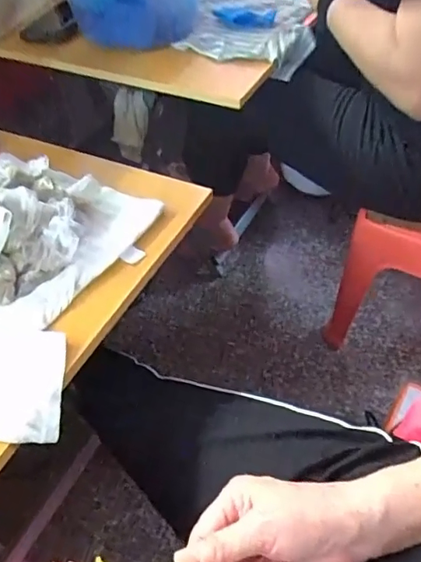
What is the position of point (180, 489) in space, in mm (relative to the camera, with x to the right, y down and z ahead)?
(-44, 301, 727)

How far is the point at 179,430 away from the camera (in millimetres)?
718

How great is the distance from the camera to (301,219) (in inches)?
50.80

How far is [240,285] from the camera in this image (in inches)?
45.95

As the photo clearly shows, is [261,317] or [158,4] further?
[261,317]

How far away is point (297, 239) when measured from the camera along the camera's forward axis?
1.284 m

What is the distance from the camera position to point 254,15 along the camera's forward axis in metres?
0.839

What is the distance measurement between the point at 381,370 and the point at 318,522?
0.746 metres

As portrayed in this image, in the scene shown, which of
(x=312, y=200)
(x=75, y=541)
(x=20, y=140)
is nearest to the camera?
(x=20, y=140)

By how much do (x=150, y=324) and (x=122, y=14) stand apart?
58.5 centimetres

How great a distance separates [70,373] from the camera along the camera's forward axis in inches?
18.07

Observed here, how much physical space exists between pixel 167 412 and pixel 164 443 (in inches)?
1.75

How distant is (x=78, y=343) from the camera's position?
0.475 meters

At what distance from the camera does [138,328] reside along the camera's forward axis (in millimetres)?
1072

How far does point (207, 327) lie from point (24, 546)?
528 millimetres

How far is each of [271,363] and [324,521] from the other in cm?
72.8

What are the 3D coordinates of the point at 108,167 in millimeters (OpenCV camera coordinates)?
(-133, -147, 669)

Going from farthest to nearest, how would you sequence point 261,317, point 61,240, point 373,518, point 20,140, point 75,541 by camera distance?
point 261,317 → point 75,541 → point 20,140 → point 61,240 → point 373,518

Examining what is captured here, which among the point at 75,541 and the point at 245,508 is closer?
the point at 245,508

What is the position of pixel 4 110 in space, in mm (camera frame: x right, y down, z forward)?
(-389, -321, 975)

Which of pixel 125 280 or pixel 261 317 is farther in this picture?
pixel 261 317

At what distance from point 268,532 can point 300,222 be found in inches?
41.10

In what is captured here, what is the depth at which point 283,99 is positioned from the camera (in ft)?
2.726
